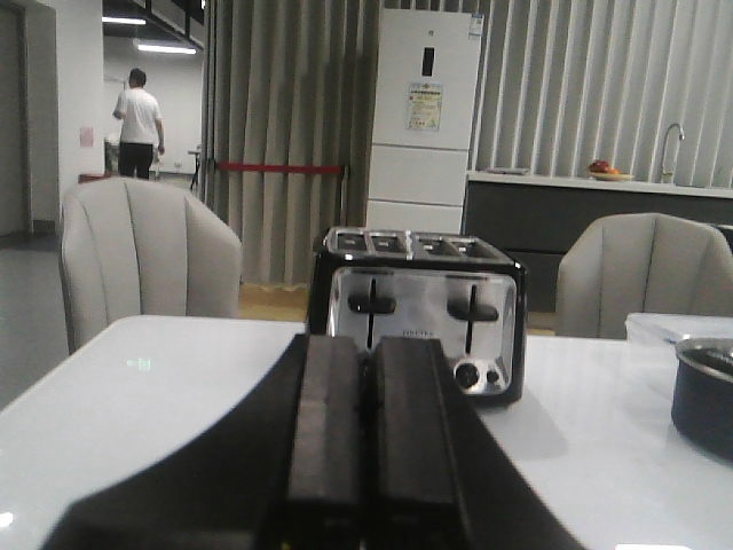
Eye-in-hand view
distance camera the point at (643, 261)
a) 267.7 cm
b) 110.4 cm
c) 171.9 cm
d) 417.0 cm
c
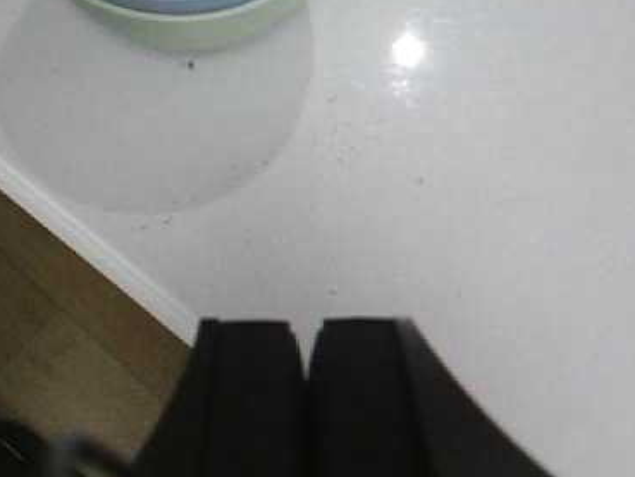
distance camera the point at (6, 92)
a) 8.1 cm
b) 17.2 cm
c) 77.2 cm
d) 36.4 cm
d
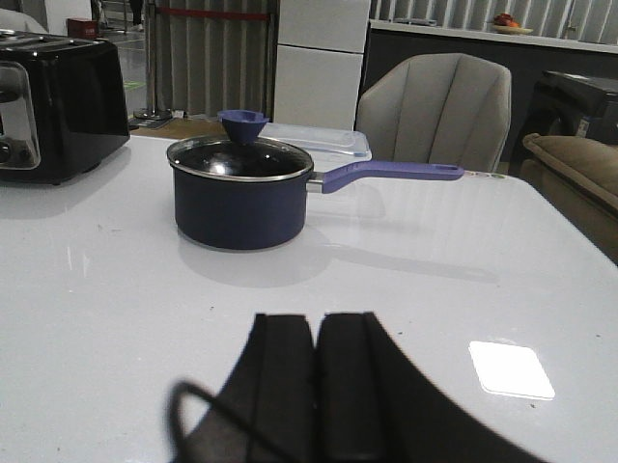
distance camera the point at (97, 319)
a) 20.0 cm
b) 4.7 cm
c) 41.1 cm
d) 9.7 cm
c
